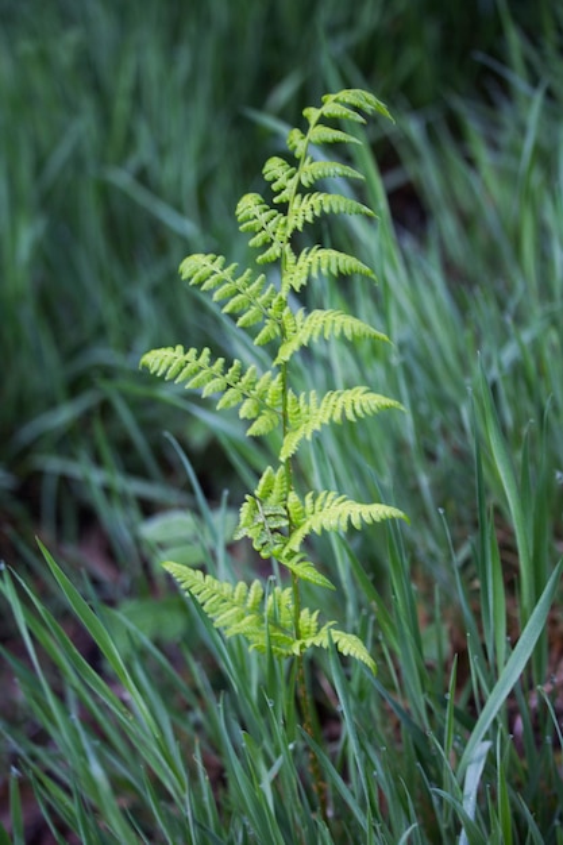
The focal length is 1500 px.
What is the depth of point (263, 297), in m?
0.751
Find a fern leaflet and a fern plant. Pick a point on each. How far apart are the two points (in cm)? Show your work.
Fern leaflet: pixel (330, 412), depth ≈ 73.1 cm
Fern plant: pixel (276, 392), depth ≈ 75.4 cm
Offset in the image plane ≈ 2.8 cm
Depth offset = 75.4 - 73.1 = 2.3 cm
Straight-line distance = √(offset in the image plane² + depth offset²) = √(2.8² + 2.3²) = 3.6 cm
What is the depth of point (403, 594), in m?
0.815
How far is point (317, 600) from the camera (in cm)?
95.4
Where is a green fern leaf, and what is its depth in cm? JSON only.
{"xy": [224, 382], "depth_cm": 73.9}
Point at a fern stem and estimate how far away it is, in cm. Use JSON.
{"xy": [296, 585], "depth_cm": 77.5}
